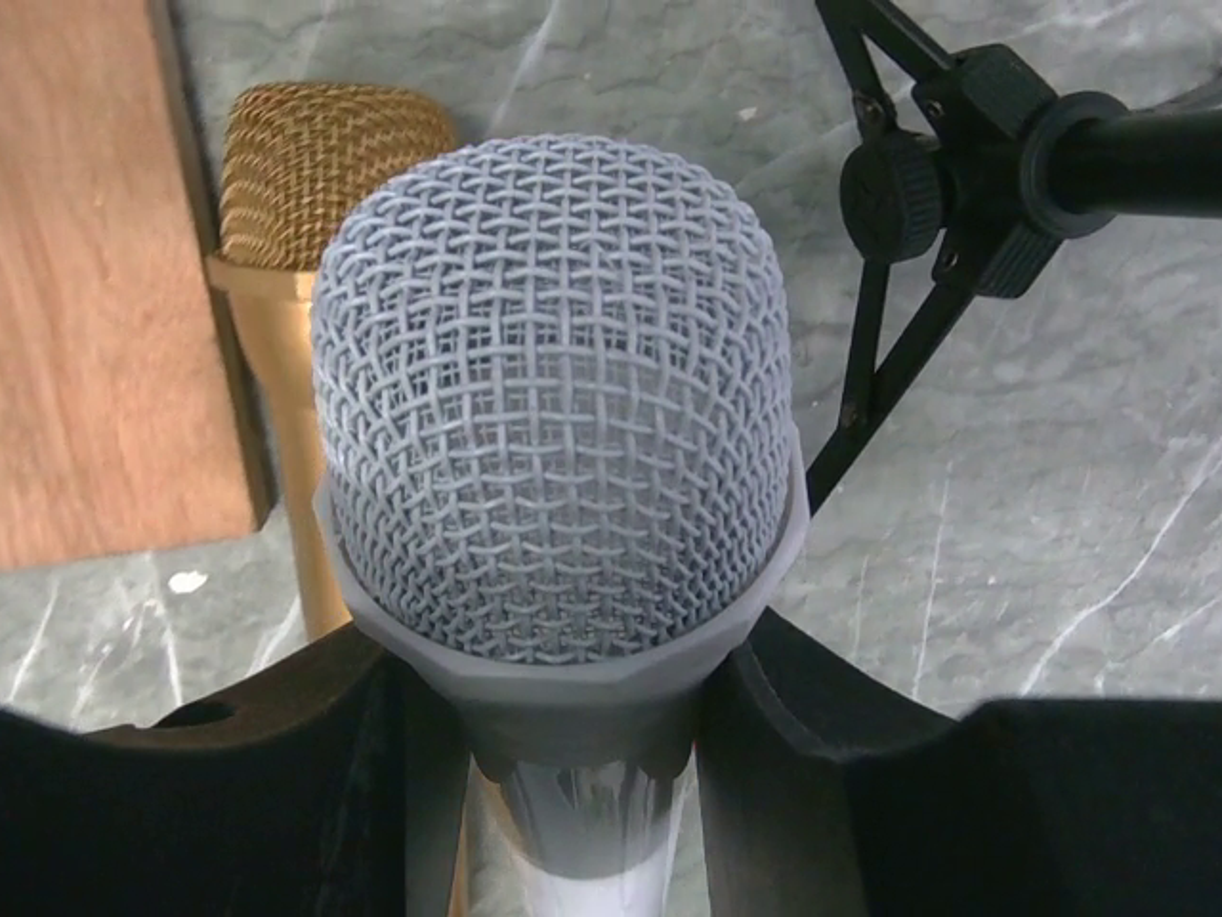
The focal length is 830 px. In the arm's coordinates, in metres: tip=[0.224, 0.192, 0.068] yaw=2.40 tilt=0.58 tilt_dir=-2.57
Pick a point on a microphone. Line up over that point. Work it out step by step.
Microphone: at (564, 501)
Where the gripper would land: (584, 558)
Offset right in the picture ~ -0.010 m
Offset up in the picture ~ 0.037 m
Picture right, in the arm's axes = (cos(yaw), sin(yaw)) = (cos(2.40), sin(2.40)) = (-0.737, 0.675)
Picture up, in the arm's axes = (-sin(yaw), cos(yaw)) = (-0.675, -0.737)
Move = offset right * picture right + offset up * picture up = -0.010 * (-0.737, 0.675) + 0.037 * (-0.675, -0.737) = (-0.018, -0.034) m
Target = tip + move = (0.224, 0.192) + (-0.018, -0.034) = (0.206, 0.158) m
Distance to move = sqrt((-0.018)**2 + (-0.034)**2) = 0.038 m
Lined up already (within 0.02 m)? 0.038 >= 0.02, so no
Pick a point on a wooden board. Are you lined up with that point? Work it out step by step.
Wooden board: at (25, 430)
Where the gripper would land: (584, 558)
Offset right in the picture ~ -0.110 m
Offset up in the picture ~ 0.016 m
Picture right, in the arm's axes = (cos(yaw), sin(yaw)) = (cos(2.40), sin(2.40)) = (-0.737, 0.675)
Picture up, in the arm's axes = (-sin(yaw), cos(yaw)) = (-0.675, -0.737)
Move = offset right * picture right + offset up * picture up = -0.110 * (-0.737, 0.675) + 0.016 * (-0.675, -0.737) = (0.070, -0.086) m
Target = tip + move = (0.224, 0.192) + (0.070, -0.086) = (0.294, 0.106) m
Distance to move = sqrt(0.070**2 + (-0.086)**2) = 0.111 m
Lined up (within 0.02 m)? 0.111 >= 0.02, so no
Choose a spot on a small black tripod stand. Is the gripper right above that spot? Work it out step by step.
Small black tripod stand: at (1037, 163)
Where the gripper would land: (584, 558)
Offset right in the picture ~ 0.073 m
Offset up in the picture ~ 0.067 m
Picture right, in the arm's axes = (cos(yaw), sin(yaw)) = (cos(2.40), sin(2.40)) = (-0.737, 0.675)
Picture up, in the arm's axes = (-sin(yaw), cos(yaw)) = (-0.675, -0.737)
Move = offset right * picture right + offset up * picture up = 0.073 * (-0.737, 0.675) + 0.067 * (-0.675, -0.737) = (-0.099, 0.000) m
Target = tip + move = (0.224, 0.192) + (-0.099, 0.000) = (0.125, 0.192) m
Distance to move = sqrt((-0.099)**2 + 0.000**2) = 0.099 m
Lined up (within 0.02 m)? 0.099 >= 0.02, so no
